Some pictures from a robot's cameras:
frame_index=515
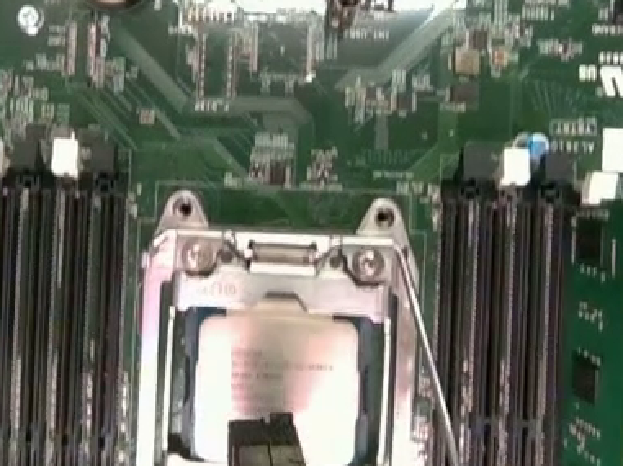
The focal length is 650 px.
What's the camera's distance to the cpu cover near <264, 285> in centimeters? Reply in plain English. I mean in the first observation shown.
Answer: About 17.6 cm from the camera.
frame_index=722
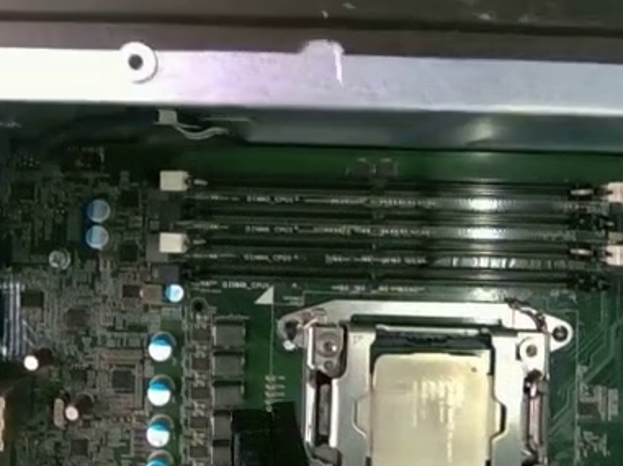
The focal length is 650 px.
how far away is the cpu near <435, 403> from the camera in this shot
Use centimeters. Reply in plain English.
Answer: The cpu near <435, 403> sits about 22.9 cm away.
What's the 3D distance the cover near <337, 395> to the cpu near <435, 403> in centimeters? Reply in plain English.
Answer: approx 3.3 cm
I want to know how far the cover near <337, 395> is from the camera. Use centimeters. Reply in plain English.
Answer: 22.7 cm or so.
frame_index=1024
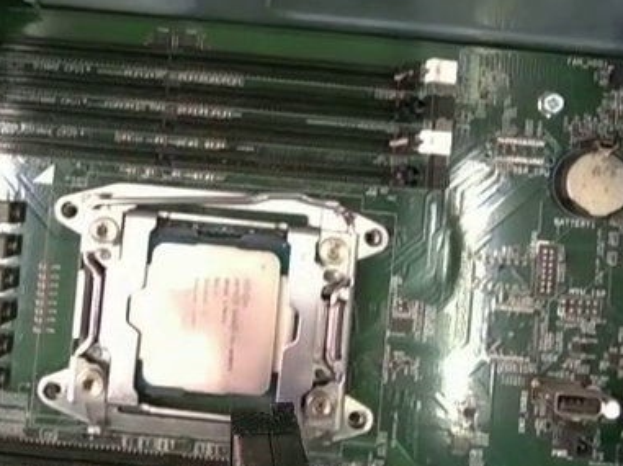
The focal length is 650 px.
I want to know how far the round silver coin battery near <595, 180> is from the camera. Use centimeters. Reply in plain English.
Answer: It's about 20.7 cm away.
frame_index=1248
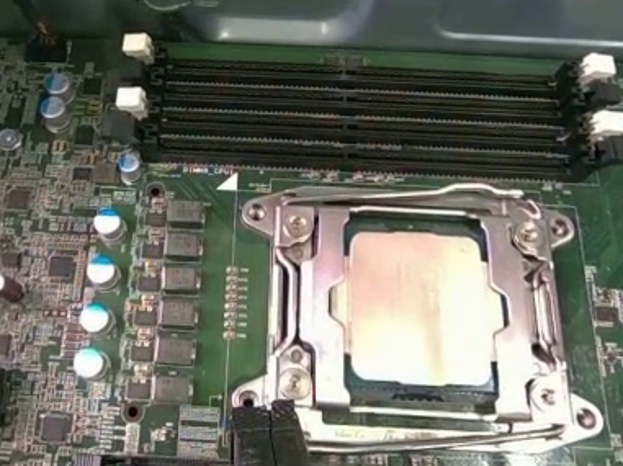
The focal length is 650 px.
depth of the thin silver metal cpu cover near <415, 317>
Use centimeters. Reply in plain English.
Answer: Maybe 19.0 cm.
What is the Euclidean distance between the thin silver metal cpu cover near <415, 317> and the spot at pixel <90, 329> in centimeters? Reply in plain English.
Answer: About 9.1 cm.
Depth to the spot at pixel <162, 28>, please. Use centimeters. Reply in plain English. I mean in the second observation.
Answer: It's 7.6 cm away.
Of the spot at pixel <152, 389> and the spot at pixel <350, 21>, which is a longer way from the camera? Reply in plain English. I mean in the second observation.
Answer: I'd go with the spot at pixel <152, 389>.
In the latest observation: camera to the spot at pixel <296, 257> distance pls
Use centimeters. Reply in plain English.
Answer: 19.6 cm from the camera.
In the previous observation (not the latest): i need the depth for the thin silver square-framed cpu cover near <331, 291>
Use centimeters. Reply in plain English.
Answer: I'd say 19.8 cm.
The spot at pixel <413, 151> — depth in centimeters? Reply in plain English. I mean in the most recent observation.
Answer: Close to 21.3 cm.
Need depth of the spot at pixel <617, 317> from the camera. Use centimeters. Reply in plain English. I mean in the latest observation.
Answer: Close to 20.6 cm.
